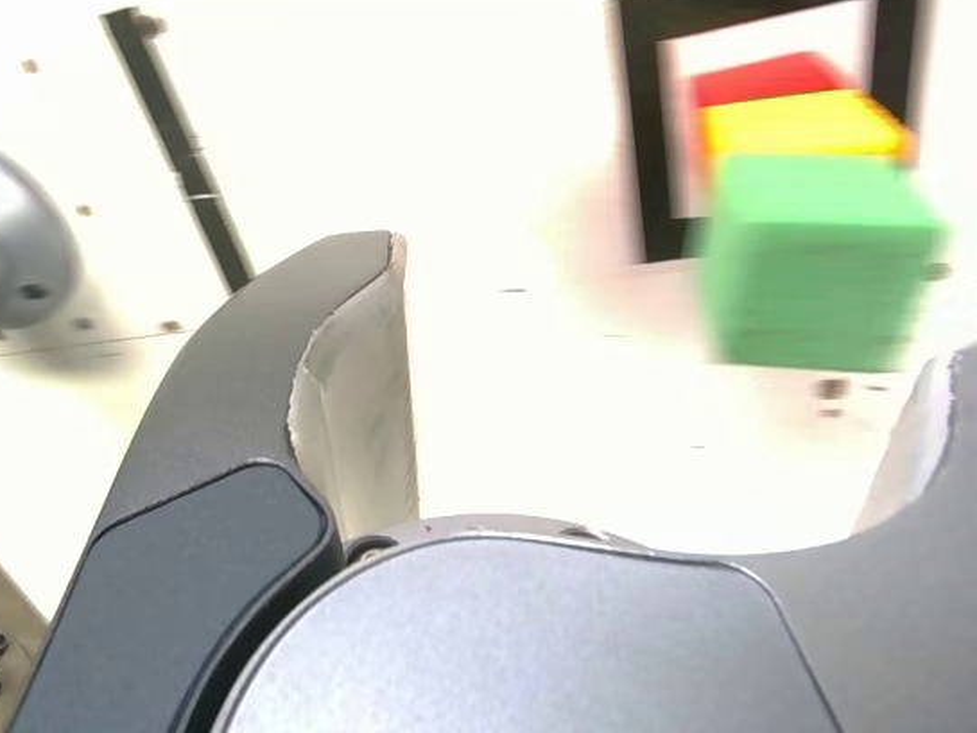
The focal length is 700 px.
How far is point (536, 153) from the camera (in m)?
0.273
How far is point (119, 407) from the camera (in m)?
0.400
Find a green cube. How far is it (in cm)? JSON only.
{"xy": [816, 248], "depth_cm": 15.4}
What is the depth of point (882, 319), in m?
0.160
